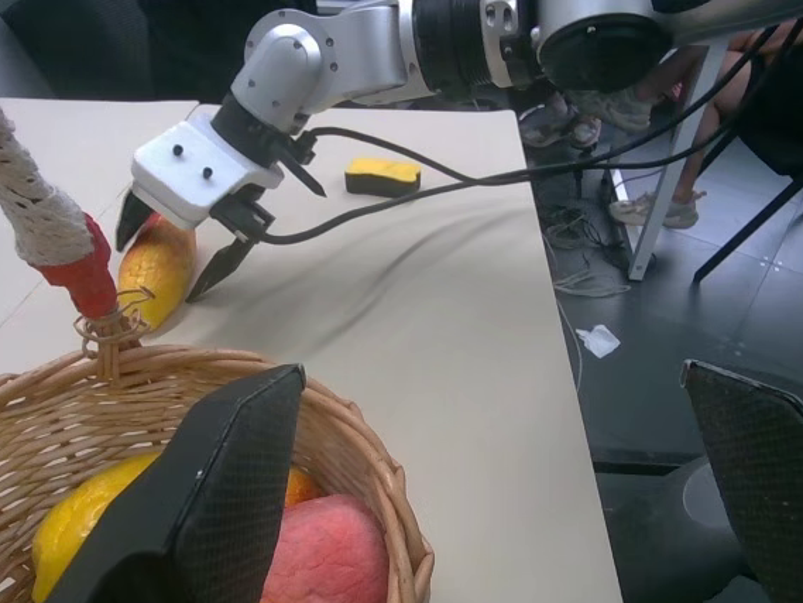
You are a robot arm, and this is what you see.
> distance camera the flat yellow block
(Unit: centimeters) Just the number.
49.6
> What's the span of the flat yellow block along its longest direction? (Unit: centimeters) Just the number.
6.8
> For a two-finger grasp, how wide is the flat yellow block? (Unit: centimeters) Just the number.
3.4
